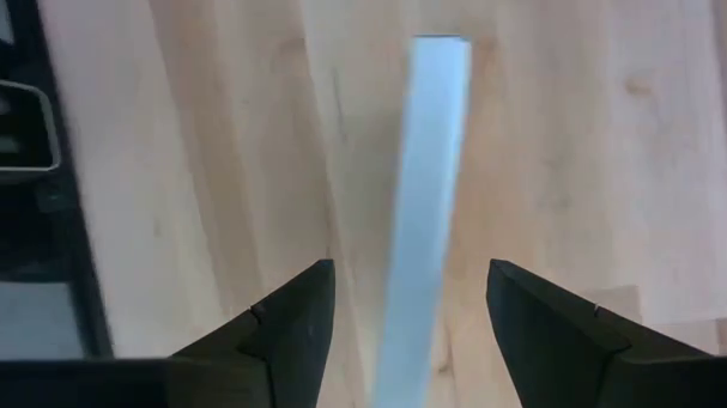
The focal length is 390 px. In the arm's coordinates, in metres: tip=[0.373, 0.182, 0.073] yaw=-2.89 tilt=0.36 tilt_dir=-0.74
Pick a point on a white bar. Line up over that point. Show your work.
White bar: at (422, 204)
Spot straight below the gripper: (415, 280)
Error right in the image ≈ 0.001 m
Error up in the image ≈ 0.021 m
Image right, in the arm's axes = (cos(yaw), sin(yaw)) = (cos(-2.89), sin(-2.89)) = (-0.969, -0.249)
Image up, in the arm's axes = (-sin(yaw), cos(yaw)) = (0.249, -0.969)
Move = error right * image right + error up * image up = 0.001 * (-0.969, -0.249) + 0.021 * (0.249, -0.969) = (0.004, -0.021) m
Target = tip + move = (0.373, 0.182) + (0.004, -0.021) = (0.377, 0.161) m
Length of the move = sqrt(0.004^2 + (-0.021)^2) = 0.021 m
Already lined up (within 0.02 m)? 0.021 >= 0.02, so no
